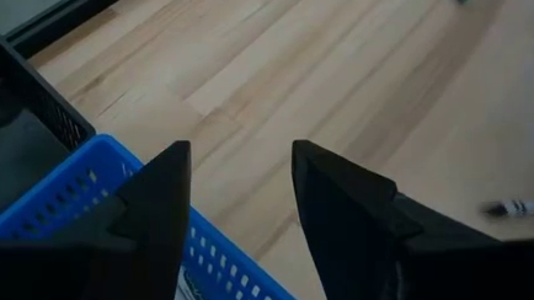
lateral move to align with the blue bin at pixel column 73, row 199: 9.1 centimeters left.
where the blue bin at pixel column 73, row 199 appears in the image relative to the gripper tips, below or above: Below.
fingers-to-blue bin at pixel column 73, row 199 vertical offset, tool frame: 8.3 centimeters down.
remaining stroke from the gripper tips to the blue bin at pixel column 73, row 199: 9.9 centimeters.
